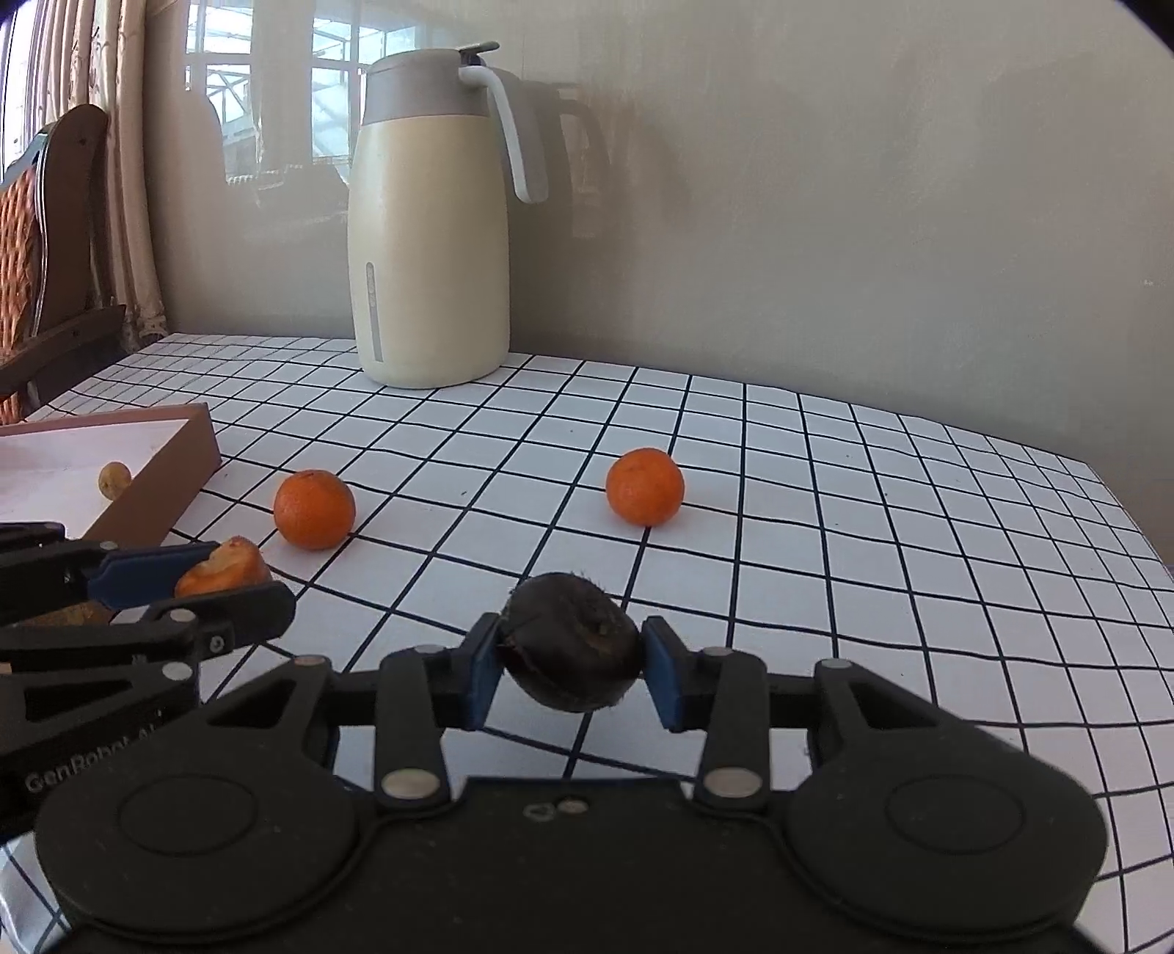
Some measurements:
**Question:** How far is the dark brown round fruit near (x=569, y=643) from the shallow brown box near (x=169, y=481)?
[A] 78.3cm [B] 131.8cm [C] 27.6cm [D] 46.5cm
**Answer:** C

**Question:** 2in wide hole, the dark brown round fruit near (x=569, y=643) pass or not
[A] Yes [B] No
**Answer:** A

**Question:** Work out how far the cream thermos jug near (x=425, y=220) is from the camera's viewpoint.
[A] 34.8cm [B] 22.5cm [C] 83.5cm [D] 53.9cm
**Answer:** A

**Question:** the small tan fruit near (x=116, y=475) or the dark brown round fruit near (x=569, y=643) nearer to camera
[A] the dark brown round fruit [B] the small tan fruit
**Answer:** A

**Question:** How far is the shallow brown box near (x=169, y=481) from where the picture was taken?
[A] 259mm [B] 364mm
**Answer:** A

